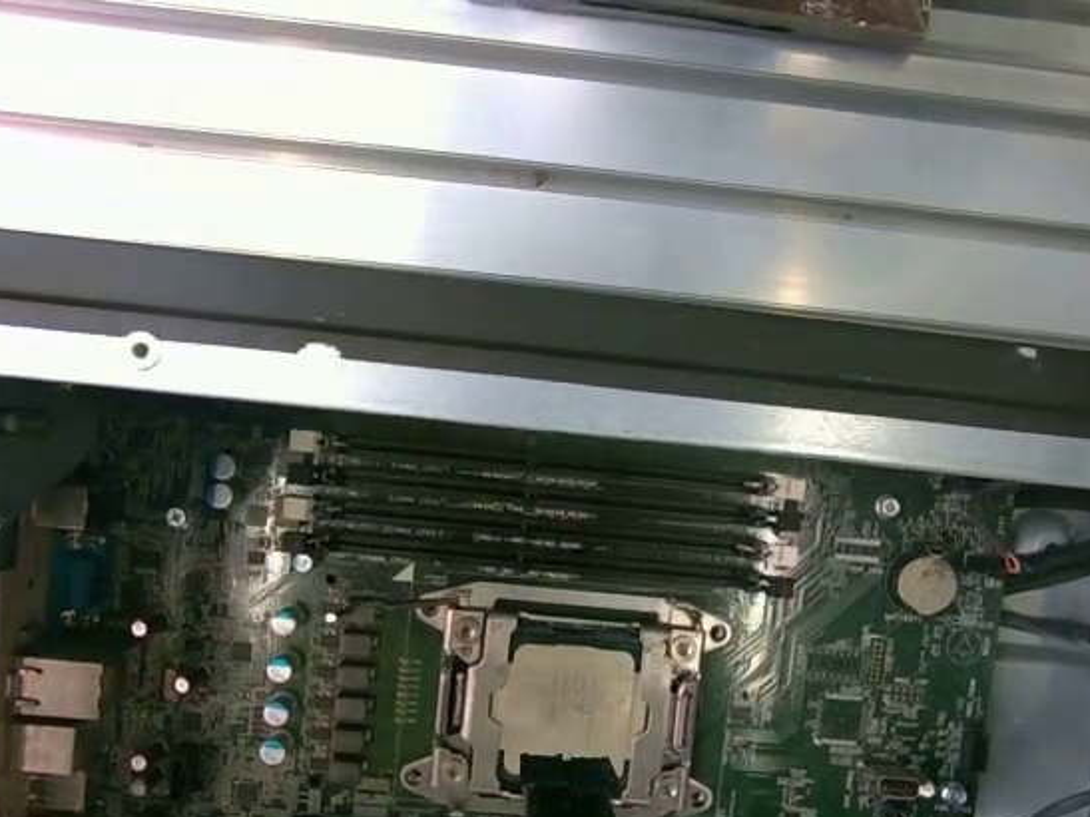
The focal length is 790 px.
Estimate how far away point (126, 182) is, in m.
0.270
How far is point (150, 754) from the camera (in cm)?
24.8
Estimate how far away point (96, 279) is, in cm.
10.1
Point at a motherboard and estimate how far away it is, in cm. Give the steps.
Location: (327, 632)
Edge pixels: (18, 679), (989, 679)
Span in the image = 989 - 18 = 971 px
Actual span ≈ 30.7 cm
Distance = focal length × actual span / span in the image = 790 × 30.7 / 971 = 25.0 cm
